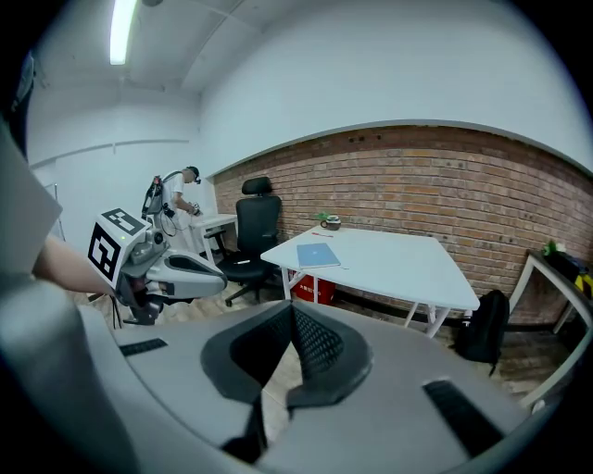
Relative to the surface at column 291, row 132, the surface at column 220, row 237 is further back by 0.232 m.
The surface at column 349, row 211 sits 1.027 m from the camera.
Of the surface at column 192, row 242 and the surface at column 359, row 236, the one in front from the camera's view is the surface at column 359, row 236.
